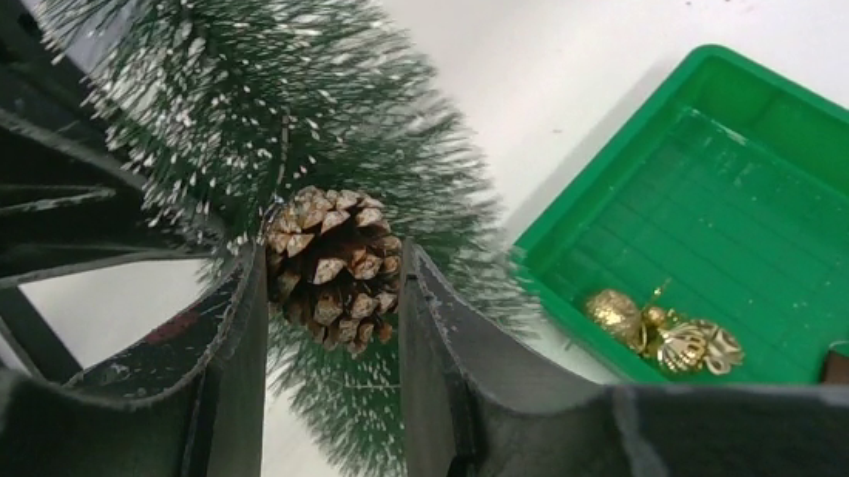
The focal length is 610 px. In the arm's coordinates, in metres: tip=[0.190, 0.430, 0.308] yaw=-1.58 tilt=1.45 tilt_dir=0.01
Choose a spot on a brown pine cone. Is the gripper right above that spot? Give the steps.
Brown pine cone: at (338, 264)
Going straight down, the gripper lands at: (339, 258)
Gap right in the picture ≈ 0.002 m
Gap up in the picture ≈ -0.009 m
Picture right, in the arm's axes = (cos(yaw), sin(yaw)) = (cos(-1.58), sin(-1.58)) = (-0.009, -1.000)
Picture up, in the arm's axes = (-sin(yaw), cos(yaw)) = (1.000, -0.009)
Move = gap right × picture right + gap up × picture up = 0.002 × (-0.009, -1.000) + (-0.009) × (1.000, -0.009) = (-0.009, -0.002) m
Target = tip + move = (0.190, 0.430) + (-0.009, -0.002) = (0.181, 0.428) m
Length of the move = √((-0.009)² + (-0.002)²) = 0.009 m
Lined up (within 0.02 m)? 0.009 < 0.02, so yes
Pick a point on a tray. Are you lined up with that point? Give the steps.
Tray: at (726, 204)
Going straight down, the gripper lands at: (339, 258)
Gap right in the picture ≈ 0.250 m
Gap up in the picture ≈ 0.160 m
Picture right, in the arm's axes = (cos(yaw), sin(yaw)) = (cos(-1.58), sin(-1.58)) = (-0.009, -1.000)
Picture up, in the arm's axes = (-sin(yaw), cos(yaw)) = (1.000, -0.009)
Move = gap right × picture right + gap up × picture up = 0.250 × (-0.009, -1.000) + 0.160 × (1.000, -0.009) = (0.158, -0.251) m
Target = tip + move = (0.190, 0.430) + (0.158, -0.251) = (0.348, 0.179) m
Length of the move = √(0.158² + (-0.251)²) = 0.297 m
Lined up (within 0.02 m)? 0.297 ≥ 0.02, so no
